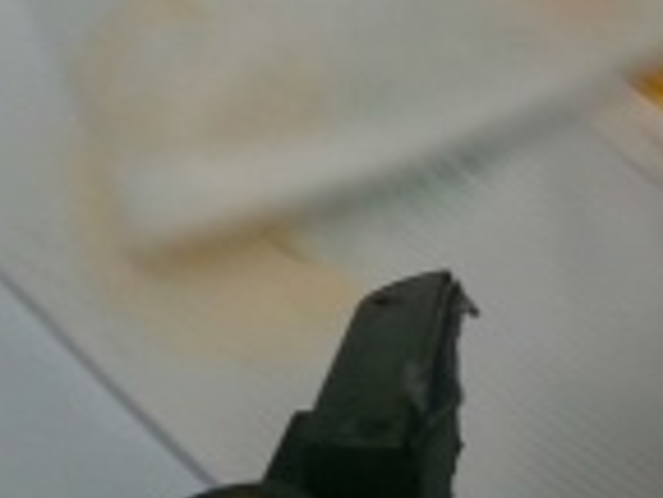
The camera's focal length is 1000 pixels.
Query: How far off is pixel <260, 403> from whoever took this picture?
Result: 15.6 centimeters.
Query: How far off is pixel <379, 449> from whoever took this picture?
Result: 7.5 centimeters.
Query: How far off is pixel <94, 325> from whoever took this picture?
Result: 16.7 centimeters.
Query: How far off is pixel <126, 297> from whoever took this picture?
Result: 16.8 centimeters.
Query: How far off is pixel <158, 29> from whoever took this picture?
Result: 18.6 centimeters.
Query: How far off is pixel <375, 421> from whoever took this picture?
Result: 7.8 centimeters.
